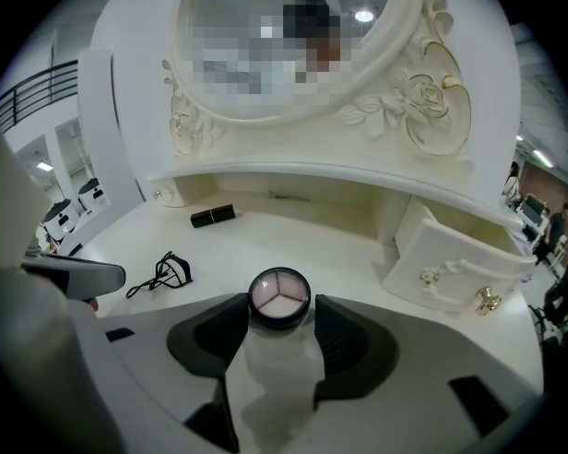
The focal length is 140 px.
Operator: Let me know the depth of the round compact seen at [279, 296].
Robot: About 9.9 cm
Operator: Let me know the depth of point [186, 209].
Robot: About 27.6 cm
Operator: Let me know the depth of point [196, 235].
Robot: About 19.4 cm
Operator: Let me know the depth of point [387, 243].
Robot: About 14.8 cm
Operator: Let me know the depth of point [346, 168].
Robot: About 10.9 cm
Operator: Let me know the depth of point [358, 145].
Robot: About 18.2 cm
